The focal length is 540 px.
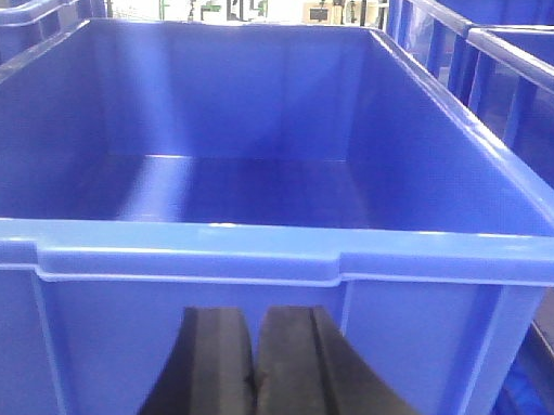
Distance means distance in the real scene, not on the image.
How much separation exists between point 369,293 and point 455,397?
0.09 m

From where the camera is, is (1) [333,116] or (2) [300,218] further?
(1) [333,116]

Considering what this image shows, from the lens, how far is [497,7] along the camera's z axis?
1.01 meters

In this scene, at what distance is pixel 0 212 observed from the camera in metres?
0.39

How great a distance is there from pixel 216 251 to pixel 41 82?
0.34 meters

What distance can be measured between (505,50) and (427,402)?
1.295 feet

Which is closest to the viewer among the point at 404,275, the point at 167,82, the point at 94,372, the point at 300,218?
the point at 404,275

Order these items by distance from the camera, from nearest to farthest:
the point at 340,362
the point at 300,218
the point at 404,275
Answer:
1. the point at 340,362
2. the point at 404,275
3. the point at 300,218

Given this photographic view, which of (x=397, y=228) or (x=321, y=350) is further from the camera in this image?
(x=397, y=228)

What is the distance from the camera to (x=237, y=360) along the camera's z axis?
0.09m

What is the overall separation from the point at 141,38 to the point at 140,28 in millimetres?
11

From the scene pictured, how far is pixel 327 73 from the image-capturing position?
0.65 m

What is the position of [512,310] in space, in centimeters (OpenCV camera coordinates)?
(10.6, 4.6, 24.9)

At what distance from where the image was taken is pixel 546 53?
2.106 feet

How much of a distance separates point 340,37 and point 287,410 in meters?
0.60

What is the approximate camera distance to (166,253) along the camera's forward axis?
21.9 centimetres

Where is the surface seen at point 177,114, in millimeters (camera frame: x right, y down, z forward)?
(-124, -116, 664)

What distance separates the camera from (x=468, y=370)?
27.2 centimetres

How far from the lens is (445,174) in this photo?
0.38 m

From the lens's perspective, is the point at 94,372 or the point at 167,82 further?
the point at 167,82

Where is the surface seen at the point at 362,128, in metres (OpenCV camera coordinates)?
(0.098, -0.091, 0.620)

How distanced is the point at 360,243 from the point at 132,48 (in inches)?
19.39

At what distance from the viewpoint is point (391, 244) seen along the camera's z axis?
0.754 feet
